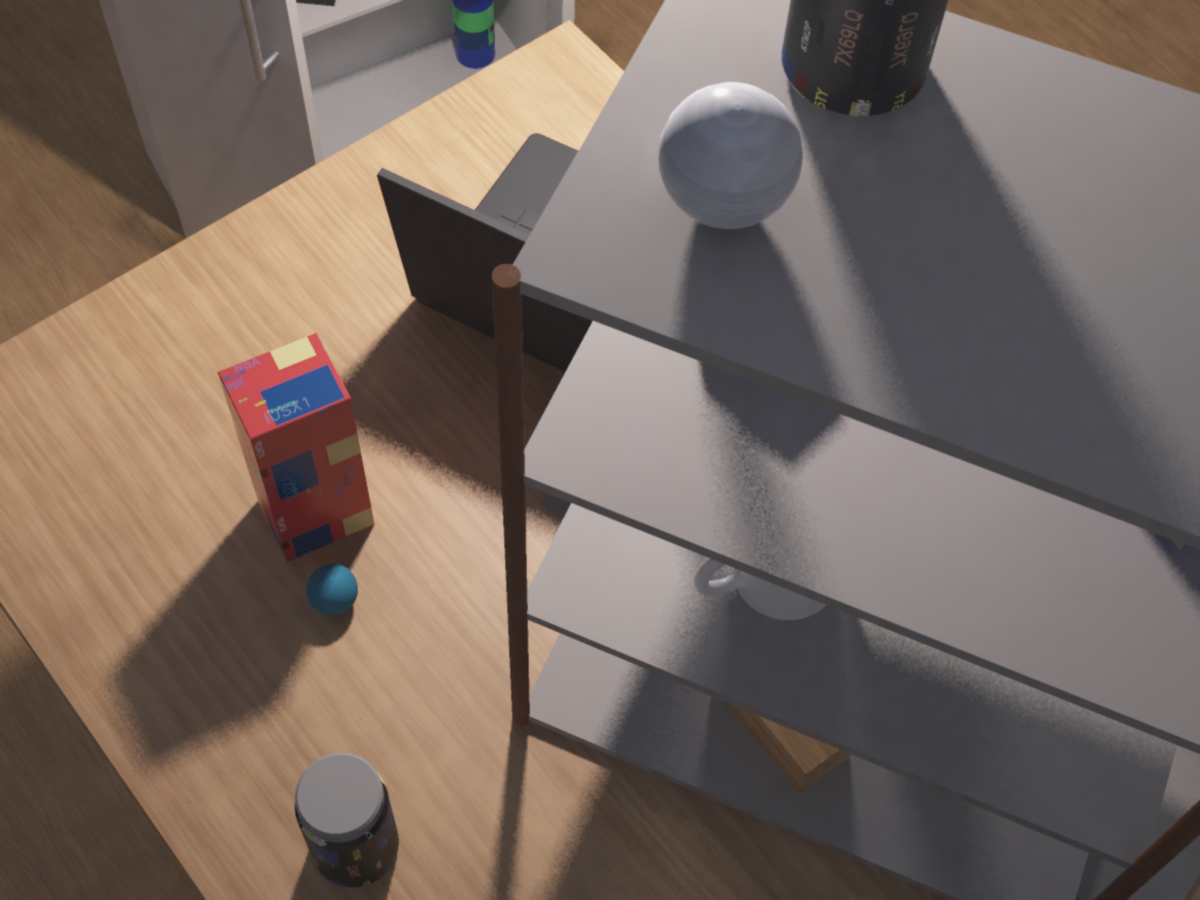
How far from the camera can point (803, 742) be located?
1210mm

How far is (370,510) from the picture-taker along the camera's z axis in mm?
1327

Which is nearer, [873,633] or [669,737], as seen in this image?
[873,633]

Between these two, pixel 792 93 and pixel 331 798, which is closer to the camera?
pixel 792 93

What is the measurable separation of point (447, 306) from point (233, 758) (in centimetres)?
42.1

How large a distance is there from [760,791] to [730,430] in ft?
1.265

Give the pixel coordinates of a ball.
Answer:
(332, 589)

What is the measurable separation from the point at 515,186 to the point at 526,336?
0.181 meters

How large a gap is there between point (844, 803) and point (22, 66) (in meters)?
1.853

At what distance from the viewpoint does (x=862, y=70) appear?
799 mm

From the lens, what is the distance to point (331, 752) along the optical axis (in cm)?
125.3

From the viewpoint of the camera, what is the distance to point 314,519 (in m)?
1.296

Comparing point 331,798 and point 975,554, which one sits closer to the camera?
point 975,554

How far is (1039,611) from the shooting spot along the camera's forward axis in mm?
905

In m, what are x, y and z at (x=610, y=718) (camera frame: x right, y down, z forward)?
(0.008, 0.202, 1.260)

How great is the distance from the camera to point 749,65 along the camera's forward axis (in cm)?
84.8

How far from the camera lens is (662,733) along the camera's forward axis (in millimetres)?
1255

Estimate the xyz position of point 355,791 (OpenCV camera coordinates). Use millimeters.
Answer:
(-163, 228, 1116)
